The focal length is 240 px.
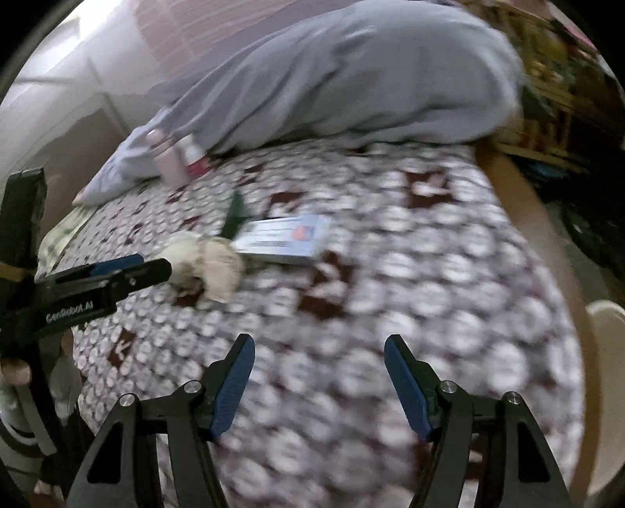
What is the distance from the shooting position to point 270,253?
21.7 centimetres

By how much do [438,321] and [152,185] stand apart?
32.06 inches

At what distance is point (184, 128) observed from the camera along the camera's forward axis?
0.396 meters

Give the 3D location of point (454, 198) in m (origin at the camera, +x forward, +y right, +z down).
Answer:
(0.185, 0.128, -0.072)

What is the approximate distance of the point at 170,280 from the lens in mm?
236

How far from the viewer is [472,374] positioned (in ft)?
0.357

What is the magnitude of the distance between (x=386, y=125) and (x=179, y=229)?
1.177 feet

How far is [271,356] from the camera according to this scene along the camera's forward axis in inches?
6.50

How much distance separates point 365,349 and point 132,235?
0.539 meters

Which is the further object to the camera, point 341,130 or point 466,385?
point 341,130

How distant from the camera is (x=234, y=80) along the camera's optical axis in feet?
0.990

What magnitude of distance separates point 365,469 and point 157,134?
635 millimetres

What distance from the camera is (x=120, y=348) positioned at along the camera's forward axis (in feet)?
0.771

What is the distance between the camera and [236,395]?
8.7cm

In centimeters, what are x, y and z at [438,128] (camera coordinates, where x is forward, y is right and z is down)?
(21.2, 14.4, -17.2)

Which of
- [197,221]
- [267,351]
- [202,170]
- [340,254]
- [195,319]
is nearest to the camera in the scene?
[267,351]

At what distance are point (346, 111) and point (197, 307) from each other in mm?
297

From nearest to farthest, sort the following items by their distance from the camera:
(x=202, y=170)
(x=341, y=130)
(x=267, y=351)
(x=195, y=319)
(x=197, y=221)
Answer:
(x=267, y=351)
(x=195, y=319)
(x=341, y=130)
(x=197, y=221)
(x=202, y=170)

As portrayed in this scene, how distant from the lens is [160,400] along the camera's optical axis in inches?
2.61

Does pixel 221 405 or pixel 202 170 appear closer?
pixel 221 405

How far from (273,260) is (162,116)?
0.596 meters

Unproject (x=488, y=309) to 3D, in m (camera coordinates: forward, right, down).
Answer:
(0.127, 0.114, 0.021)

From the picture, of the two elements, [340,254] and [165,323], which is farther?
[165,323]
